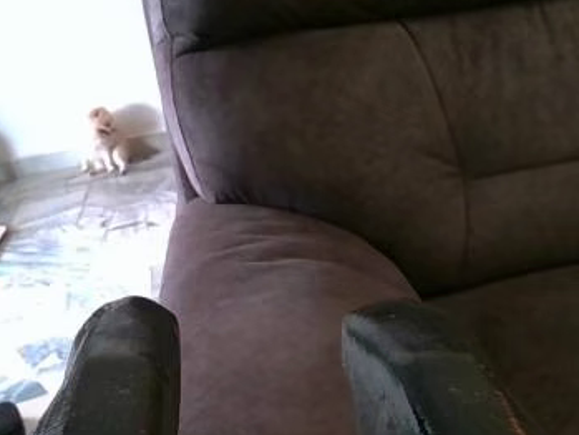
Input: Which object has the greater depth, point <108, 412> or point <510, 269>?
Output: point <510, 269>
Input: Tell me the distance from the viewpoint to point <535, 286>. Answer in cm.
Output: 81.0cm
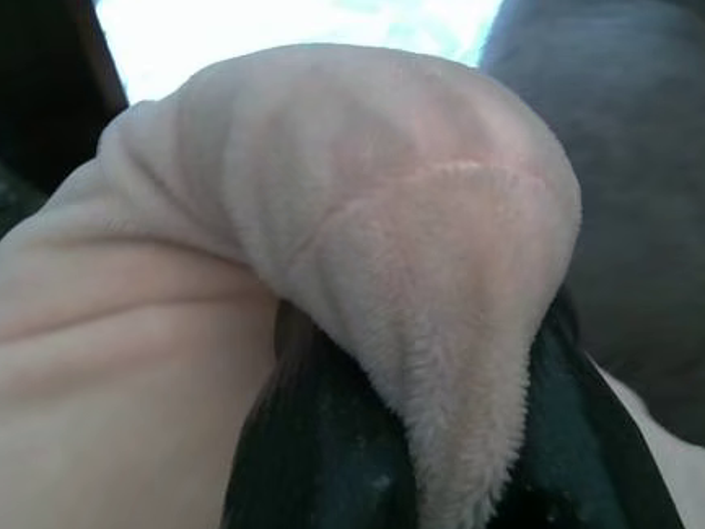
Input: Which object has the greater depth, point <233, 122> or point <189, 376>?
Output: point <189, 376>
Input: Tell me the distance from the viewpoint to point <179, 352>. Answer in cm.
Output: 10.6cm
